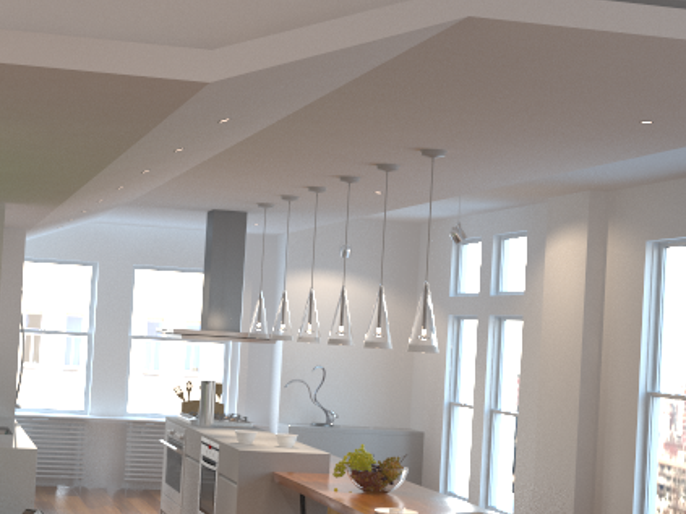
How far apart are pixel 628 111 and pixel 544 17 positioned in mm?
1550

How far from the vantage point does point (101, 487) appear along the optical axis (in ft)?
44.6

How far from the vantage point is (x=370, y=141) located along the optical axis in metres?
6.90

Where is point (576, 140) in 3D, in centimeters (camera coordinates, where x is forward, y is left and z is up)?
(652, -104, 52)

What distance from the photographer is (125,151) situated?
560cm

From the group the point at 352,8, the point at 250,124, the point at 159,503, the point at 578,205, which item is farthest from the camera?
the point at 159,503

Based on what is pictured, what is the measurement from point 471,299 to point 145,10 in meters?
8.82

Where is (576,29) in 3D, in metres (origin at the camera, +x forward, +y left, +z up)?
(4.26, -0.68, 0.66)

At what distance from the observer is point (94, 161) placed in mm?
5998

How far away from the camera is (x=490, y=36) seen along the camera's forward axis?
440 cm

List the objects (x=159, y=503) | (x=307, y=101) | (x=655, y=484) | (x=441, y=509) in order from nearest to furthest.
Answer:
(x=307, y=101), (x=441, y=509), (x=655, y=484), (x=159, y=503)

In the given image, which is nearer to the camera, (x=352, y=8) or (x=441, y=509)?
(x=352, y=8)

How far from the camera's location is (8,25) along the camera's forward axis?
391 cm

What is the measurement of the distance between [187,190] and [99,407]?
442 centimetres

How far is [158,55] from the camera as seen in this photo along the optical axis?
3.89 meters

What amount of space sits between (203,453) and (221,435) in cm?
18

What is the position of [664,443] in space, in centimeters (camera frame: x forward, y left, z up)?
(940, -205, -120)

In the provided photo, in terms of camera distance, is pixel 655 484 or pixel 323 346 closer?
pixel 655 484

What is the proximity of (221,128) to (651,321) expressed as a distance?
4.64 meters

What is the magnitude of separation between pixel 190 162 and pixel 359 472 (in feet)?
6.55

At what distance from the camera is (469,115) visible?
5966 mm

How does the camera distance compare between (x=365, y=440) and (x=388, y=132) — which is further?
(x=365, y=440)

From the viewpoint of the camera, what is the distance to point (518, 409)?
1147 cm
